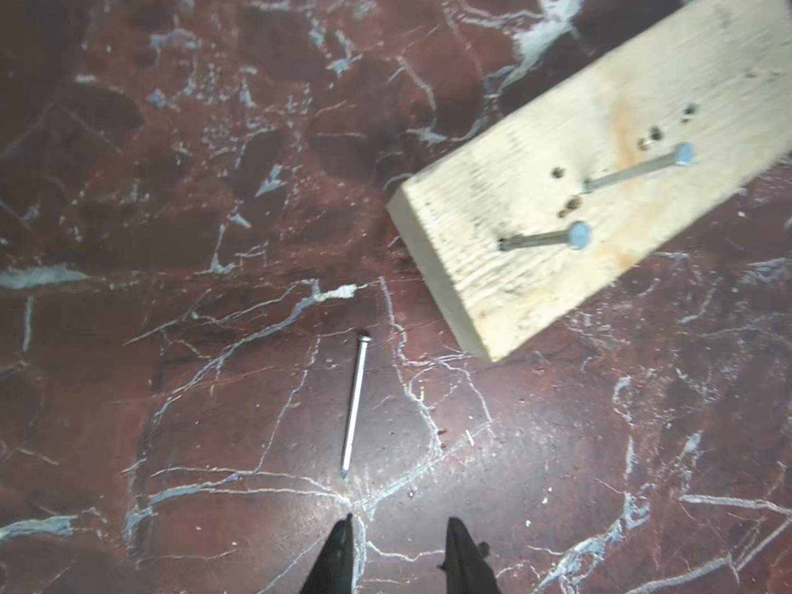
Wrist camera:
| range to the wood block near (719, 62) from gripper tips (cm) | 22.8 |
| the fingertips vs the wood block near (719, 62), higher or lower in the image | lower |
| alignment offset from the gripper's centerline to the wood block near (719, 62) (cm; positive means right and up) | (14.5, 11.0) |
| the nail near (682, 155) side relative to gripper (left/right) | right |
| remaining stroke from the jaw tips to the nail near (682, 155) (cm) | 6.5 |
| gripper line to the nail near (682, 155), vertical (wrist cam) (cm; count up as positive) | 7.9 |
